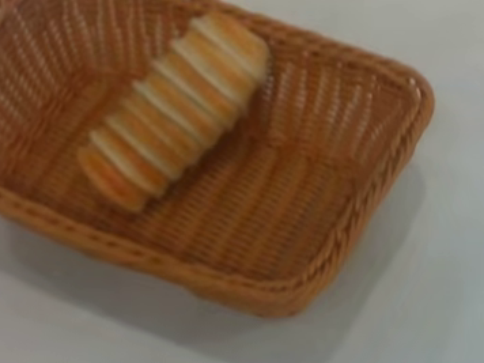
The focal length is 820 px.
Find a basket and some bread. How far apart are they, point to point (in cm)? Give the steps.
Basket: at (324, 246), depth ~ 44.4 cm
Bread: at (173, 110), depth ~ 52.4 cm
Gap across the image ~ 13.3 cm
Depth gap = 52.4 - 44.4 = 8.0 cm
Distance = sqrt(gap across the image**2 + depth gap**2) = sqrt(13.3**2 + 8.0**2) = 15.5 cm
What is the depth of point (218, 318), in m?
0.528
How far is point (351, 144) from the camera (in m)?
0.561
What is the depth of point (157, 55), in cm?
58.5
